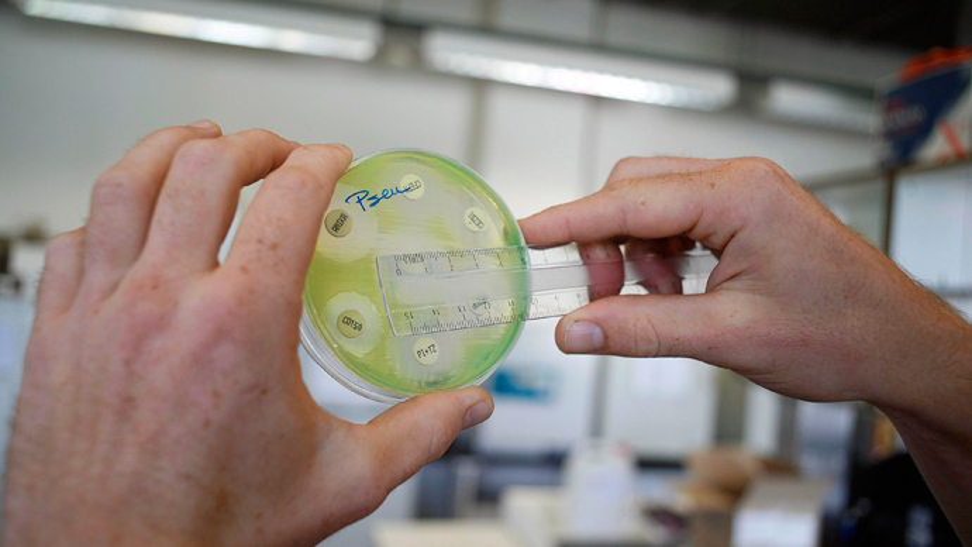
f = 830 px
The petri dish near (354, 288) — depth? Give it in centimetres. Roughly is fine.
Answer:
29 centimetres
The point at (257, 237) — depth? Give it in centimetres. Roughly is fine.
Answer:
23 centimetres
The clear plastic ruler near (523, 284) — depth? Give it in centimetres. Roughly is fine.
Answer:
32 centimetres
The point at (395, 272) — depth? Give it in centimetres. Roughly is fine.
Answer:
29 centimetres
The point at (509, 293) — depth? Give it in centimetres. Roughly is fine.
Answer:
32 centimetres
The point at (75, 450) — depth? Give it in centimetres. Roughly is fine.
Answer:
22 centimetres
